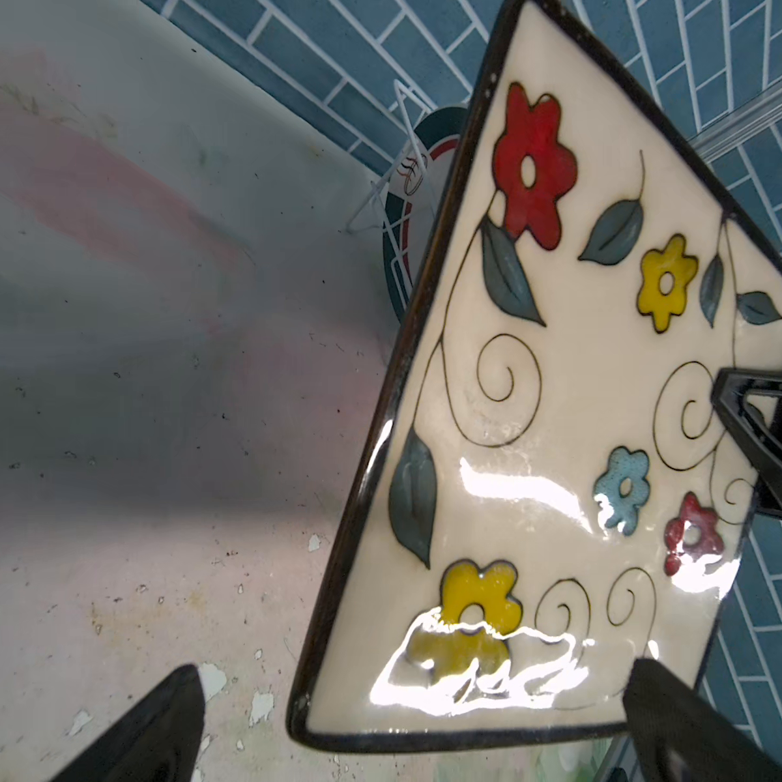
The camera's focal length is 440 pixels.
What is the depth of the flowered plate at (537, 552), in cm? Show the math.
Real span ≈ 21.4 cm
Opposite edges: (477, 746), (669, 122)
Apparent span = √((669 - 477)² + (746 - 122)²) = 653 px
Distance = focal length · real span / apparent span = 440 · 21.4 / 653 = 14.4 cm
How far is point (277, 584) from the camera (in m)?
0.272
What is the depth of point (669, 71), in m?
0.535
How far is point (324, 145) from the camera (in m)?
0.458
